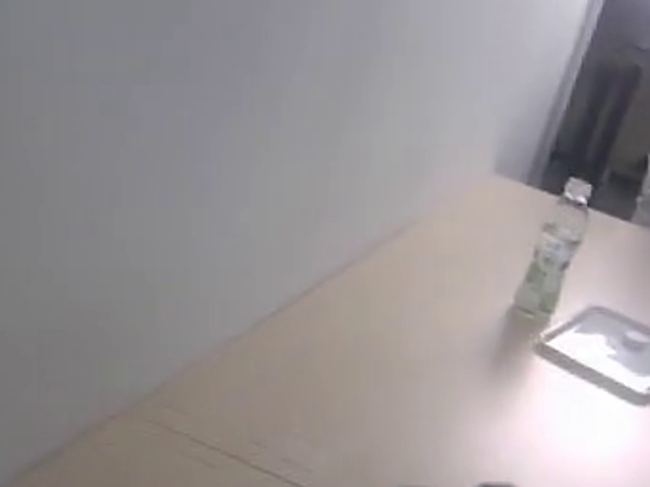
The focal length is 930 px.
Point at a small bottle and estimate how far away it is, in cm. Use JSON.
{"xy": [563, 233], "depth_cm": 135.0}
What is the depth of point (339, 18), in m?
0.944
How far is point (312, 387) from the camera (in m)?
1.064
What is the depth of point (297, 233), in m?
1.066
